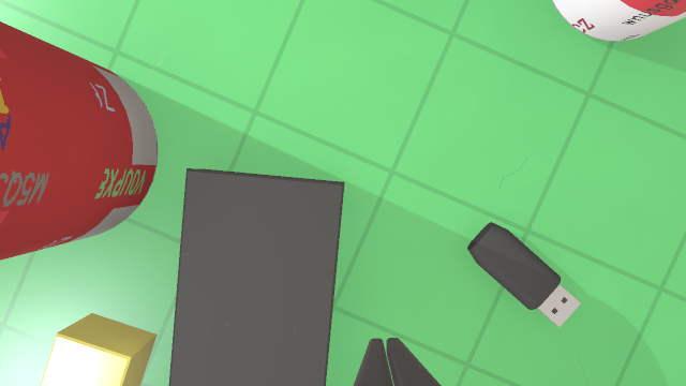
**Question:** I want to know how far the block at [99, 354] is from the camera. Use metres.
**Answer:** 0.172 metres

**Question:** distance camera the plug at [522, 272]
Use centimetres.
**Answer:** 18.9 centimetres

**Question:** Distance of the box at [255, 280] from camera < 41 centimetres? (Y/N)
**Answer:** Y

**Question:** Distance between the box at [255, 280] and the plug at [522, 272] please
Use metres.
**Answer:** 0.096 metres

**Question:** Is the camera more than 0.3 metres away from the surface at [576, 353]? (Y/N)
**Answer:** N

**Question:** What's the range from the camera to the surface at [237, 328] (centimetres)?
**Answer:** 17.6 centimetres

